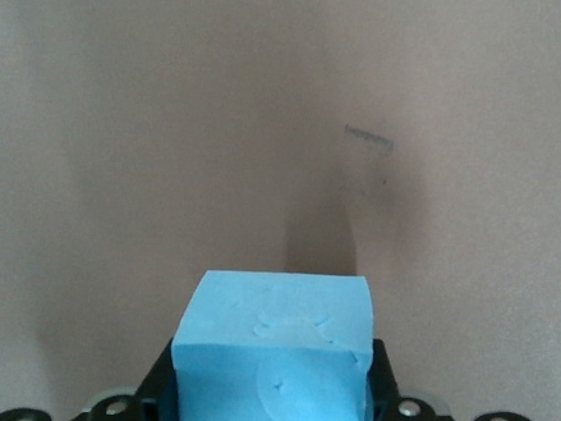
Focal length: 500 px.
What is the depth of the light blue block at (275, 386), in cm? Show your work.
Real size ≈ 5.2 cm
Edge pixels: (177, 382), (366, 390)
Size in the image = √((366 − 177)² + (390 − 382)²) = 189 px
Depth = focal length × real size ÷ size in the image = 500 × 5.2 ÷ 189 = 13.8 cm
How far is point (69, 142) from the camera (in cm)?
22.1
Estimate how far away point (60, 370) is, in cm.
24.1
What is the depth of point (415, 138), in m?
0.19
